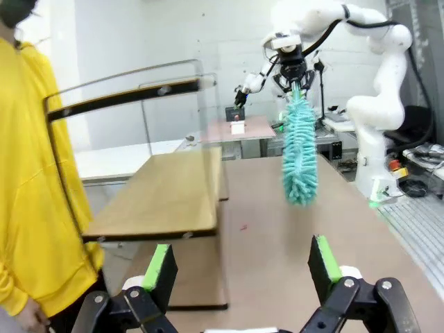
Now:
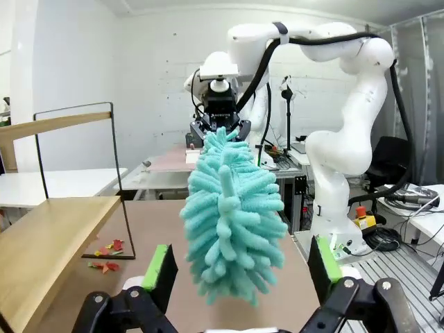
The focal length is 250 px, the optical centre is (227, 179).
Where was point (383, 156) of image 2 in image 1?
[409, 124]
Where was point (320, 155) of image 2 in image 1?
[362, 115]
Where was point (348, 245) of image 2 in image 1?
[386, 190]
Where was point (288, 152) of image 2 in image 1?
[322, 121]
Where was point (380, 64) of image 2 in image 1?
[403, 45]
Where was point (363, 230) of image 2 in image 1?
[397, 179]
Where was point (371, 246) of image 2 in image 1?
[404, 192]
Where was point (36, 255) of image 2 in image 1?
[183, 184]
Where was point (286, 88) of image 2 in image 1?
[318, 61]
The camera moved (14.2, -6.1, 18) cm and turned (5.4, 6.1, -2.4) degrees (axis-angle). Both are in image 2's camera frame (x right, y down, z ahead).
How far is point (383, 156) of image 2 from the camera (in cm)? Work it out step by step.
Match in image 1: (409, 124)
Lens distortion: too large to triangulate
Depth ≈ 235.4 cm
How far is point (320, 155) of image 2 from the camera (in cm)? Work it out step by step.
Match in image 1: (362, 115)
Lens distortion: too large to triangulate
Depth ≈ 69.5 cm
